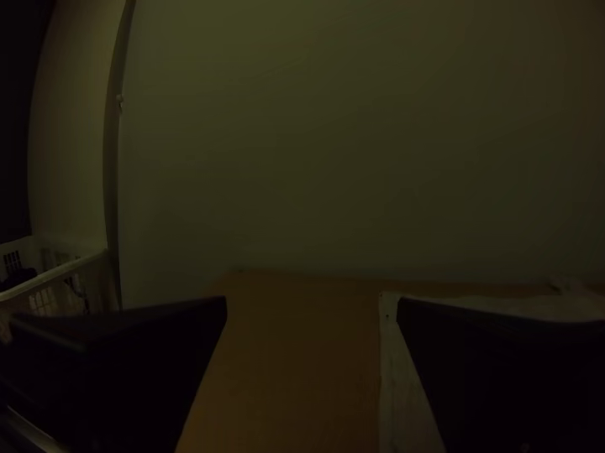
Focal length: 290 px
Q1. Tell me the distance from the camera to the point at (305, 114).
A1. In this image, the depth of the point at (305, 114) is roughly 54.8 cm.

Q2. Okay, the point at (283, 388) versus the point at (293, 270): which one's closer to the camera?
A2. When the point at (283, 388) and the point at (293, 270) are compared by distance to the camera, the closer is the point at (283, 388).

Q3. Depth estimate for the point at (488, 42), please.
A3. The picture puts the point at (488, 42) at a depth of 44.6 cm.

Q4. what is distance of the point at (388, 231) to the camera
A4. The distance between the lens and the point at (388, 231) is 56.1 cm.

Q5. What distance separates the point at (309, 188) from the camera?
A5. The point at (309, 188) appears at a camera distance of 57.2 cm.

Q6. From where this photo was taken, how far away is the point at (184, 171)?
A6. The distance from the camera to the point at (184, 171) comes out to 61.1 cm.

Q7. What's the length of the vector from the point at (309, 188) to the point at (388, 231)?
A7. As the crow flies, the point at (309, 188) to the point at (388, 231) is 17.9 cm.

